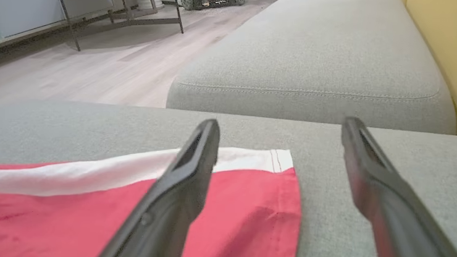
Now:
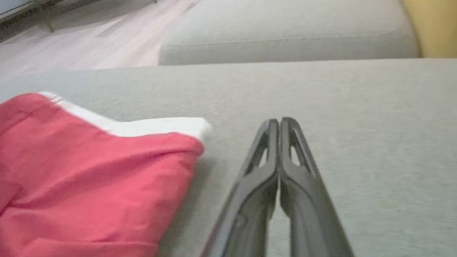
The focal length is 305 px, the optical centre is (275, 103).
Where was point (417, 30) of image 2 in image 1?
[456, 96]
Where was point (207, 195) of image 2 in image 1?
out of view
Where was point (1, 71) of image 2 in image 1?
[21, 84]
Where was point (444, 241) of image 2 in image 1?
out of view
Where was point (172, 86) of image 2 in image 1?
[168, 140]
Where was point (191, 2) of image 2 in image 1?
[216, 36]
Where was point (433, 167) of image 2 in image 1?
out of view
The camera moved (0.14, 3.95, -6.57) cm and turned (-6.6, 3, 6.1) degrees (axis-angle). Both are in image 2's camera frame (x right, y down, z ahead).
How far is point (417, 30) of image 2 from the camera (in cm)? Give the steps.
Same point in image 1: (456, 96)
Lens distortion: small
With the camera's turn undone = (456, 96) rotated by (6.6, -3, -6.1) degrees = (434, 43)
Shift in x = 434 − 417 = 17 px
Pixels from centre = 434 − 275 = 159 px
Depth = (focal length × move right − pixels from centre × move ahead) / shift = (305 × 0.14 − 159 × (-6.57)) / 17 = (42.7 − (-1044.63)) / 17 = 1087.33 / 17 = 64.0 cm
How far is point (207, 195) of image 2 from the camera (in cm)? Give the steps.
Same point in image 1: out of view, so can't triangulate
Depth ≈ 24.2 cm
